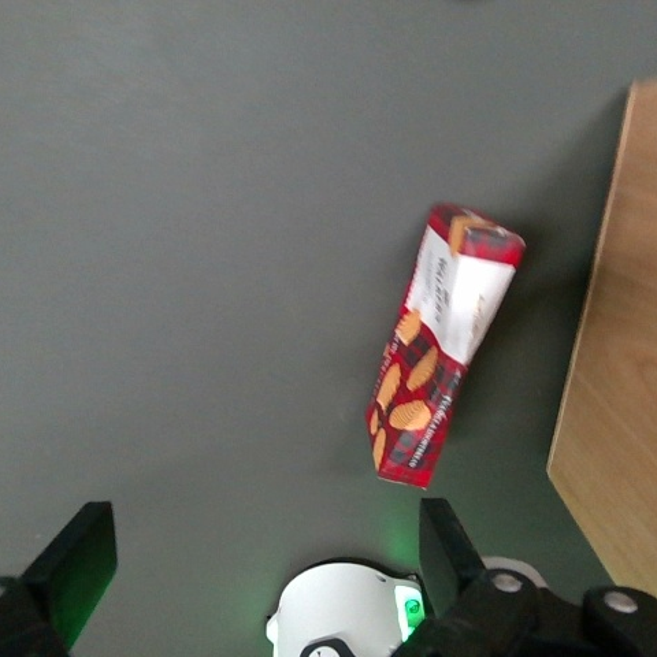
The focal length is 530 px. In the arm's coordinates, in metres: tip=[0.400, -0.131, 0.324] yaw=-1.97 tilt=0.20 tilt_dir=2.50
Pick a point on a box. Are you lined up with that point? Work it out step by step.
Box: at (442, 346)
Spot straight below the gripper: (303, 266)
Gap right in the image ~ 0.104 m
Gap up in the image ~ -0.038 m
Image right, in the arm's axes = (cos(yaw), sin(yaw)) = (cos(-1.97), sin(-1.97)) = (-0.389, -0.921)
Image up, in the arm's axes = (-sin(yaw), cos(yaw)) = (0.921, -0.389)
Move = gap right * image right + gap up * image up = 0.104 * (-0.389, -0.921) + (-0.038) * (0.921, -0.389) = (-0.075, -0.081) m
Target = tip + move = (0.400, -0.131) + (-0.075, -0.081) = (0.325, -0.212) m
Length of the move = sqrt((-0.075)**2 + (-0.081)**2) = 0.110 m
Lined up (within 0.02 m)? 0.110 >= 0.02, so no
